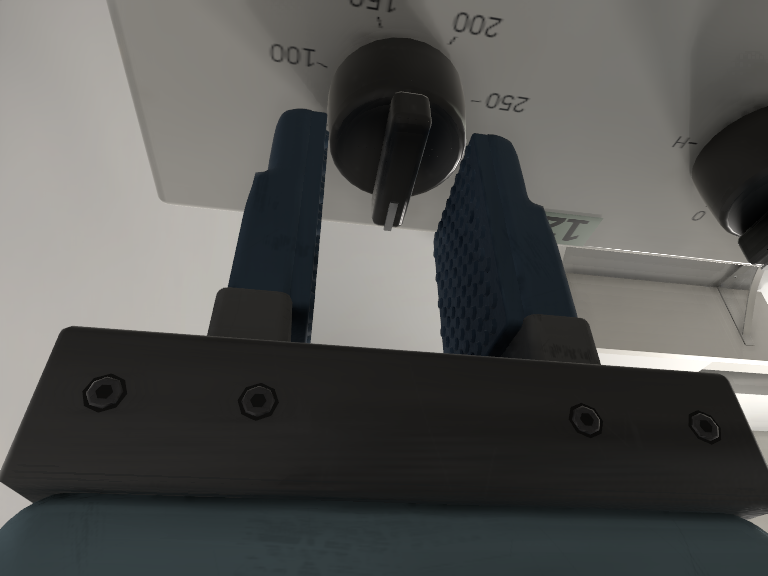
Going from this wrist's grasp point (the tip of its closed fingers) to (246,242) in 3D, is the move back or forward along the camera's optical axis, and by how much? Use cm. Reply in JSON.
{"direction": "back", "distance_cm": 4.3}

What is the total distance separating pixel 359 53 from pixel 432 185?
0.039 meters

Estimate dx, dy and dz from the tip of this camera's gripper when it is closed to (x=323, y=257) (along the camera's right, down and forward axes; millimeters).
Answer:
(-137, -43, 1017)

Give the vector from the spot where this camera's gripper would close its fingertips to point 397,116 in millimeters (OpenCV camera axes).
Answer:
(2, -11, -17)

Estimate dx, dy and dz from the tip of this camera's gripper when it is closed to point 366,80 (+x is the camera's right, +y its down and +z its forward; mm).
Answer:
(-5, -24, -7)

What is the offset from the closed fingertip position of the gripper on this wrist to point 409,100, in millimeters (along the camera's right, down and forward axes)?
(5, -16, -14)

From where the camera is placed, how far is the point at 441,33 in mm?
129

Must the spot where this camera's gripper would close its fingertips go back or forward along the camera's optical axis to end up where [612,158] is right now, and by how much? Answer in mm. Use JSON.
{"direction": "forward", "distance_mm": 34}

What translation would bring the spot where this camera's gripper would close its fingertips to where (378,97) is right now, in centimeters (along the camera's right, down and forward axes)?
(-0.2, -1.8, -0.9)

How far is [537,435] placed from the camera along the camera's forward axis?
0.216 ft

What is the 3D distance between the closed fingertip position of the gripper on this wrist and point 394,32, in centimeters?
3.9

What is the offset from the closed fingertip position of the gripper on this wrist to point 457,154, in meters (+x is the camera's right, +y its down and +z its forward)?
(0.018, -0.009, 0.004)

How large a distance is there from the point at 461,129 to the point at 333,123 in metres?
0.032

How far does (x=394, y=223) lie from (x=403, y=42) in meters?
0.045

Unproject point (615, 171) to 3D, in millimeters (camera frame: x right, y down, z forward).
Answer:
(76, -38, 167)

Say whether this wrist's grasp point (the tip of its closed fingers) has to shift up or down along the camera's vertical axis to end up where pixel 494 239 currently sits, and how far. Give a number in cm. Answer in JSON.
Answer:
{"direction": "down", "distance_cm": 1.7}

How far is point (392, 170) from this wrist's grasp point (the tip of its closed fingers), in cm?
0.6

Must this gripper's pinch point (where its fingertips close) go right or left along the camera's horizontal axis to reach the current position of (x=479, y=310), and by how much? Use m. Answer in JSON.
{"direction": "right", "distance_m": 0.018}

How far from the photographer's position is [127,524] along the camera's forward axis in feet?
0.172

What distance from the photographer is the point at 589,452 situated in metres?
0.066
